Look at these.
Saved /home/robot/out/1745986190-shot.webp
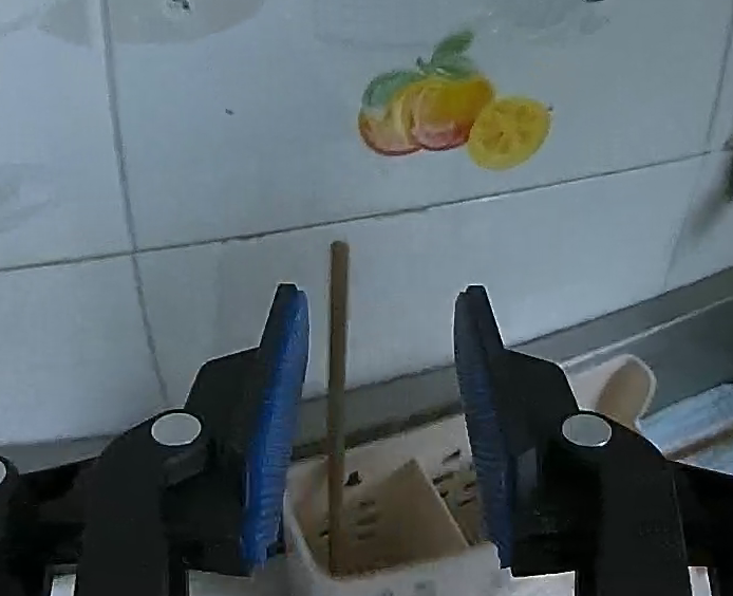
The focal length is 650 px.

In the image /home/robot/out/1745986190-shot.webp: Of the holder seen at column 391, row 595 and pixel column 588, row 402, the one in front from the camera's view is the holder seen at column 391, row 595.
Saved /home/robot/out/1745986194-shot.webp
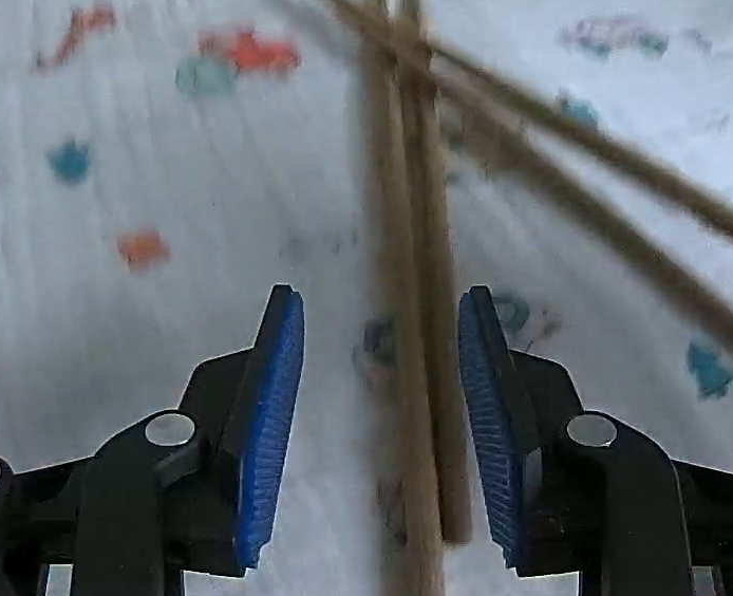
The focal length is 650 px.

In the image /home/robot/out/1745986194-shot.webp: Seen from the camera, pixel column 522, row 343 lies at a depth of 17.2 cm.
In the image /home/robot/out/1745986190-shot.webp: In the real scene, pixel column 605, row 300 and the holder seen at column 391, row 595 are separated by 23.7 cm, point to point.
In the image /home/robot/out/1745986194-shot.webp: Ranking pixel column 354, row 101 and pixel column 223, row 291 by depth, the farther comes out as pixel column 354, row 101.
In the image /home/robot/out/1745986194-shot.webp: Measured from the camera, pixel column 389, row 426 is 15.7 cm away.
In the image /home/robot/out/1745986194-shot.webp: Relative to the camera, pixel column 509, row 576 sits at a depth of 14.0 cm.
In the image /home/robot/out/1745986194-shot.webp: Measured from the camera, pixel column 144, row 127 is 19.7 cm away.
